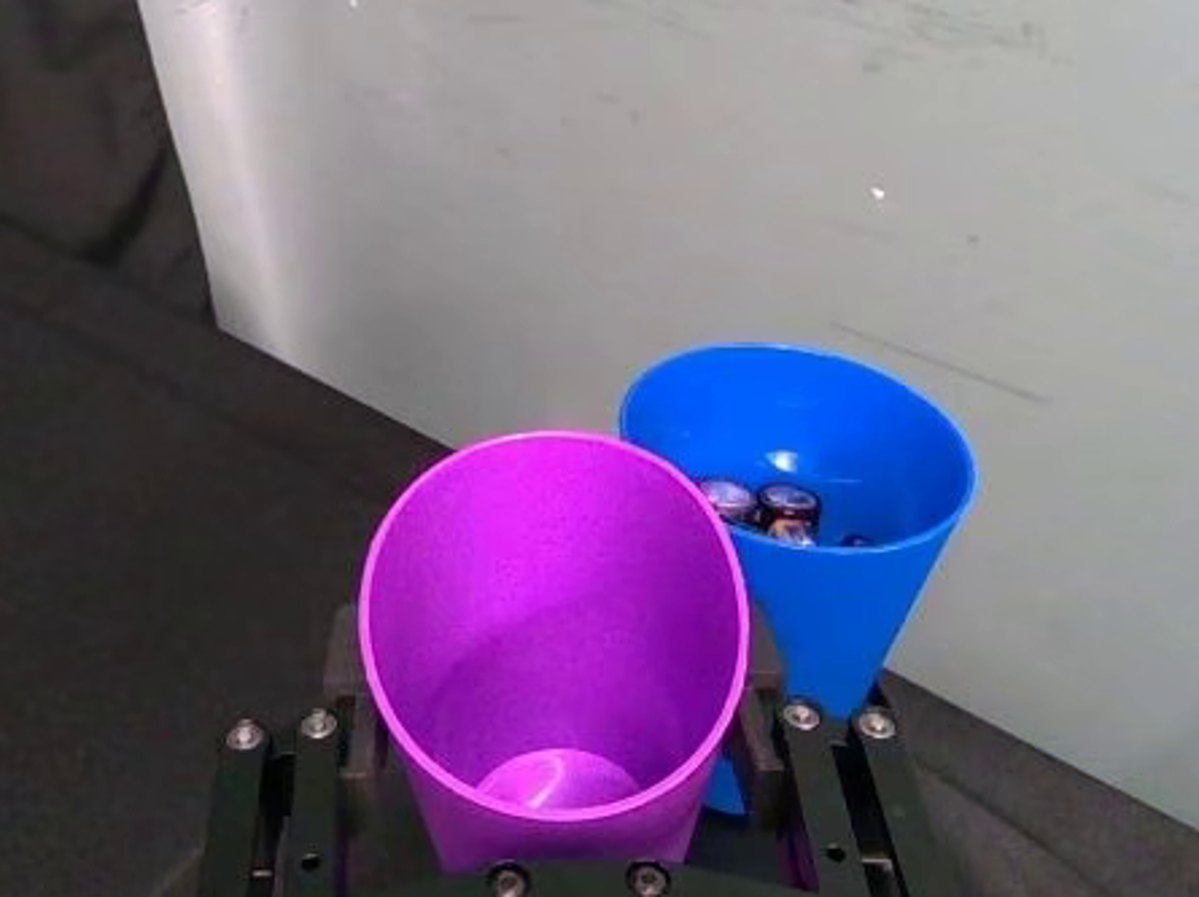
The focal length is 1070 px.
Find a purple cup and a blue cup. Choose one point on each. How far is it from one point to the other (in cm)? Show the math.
Purple cup: pixel (556, 615), depth ≈ 17.5 cm
Blue cup: pixel (753, 413), depth ≈ 22.9 cm
Gap in the image plane ≈ 5.4 cm
Depth gap = 22.9 - 17.5 = 5.4 cm
Distance = sqrt(gap in the image plane^2 + depth gap^2) = sqrt(5.4^2 + 5.4^2) = 7.6 cm
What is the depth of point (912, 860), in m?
0.120
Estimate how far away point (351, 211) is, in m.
0.898
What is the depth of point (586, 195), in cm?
71.6
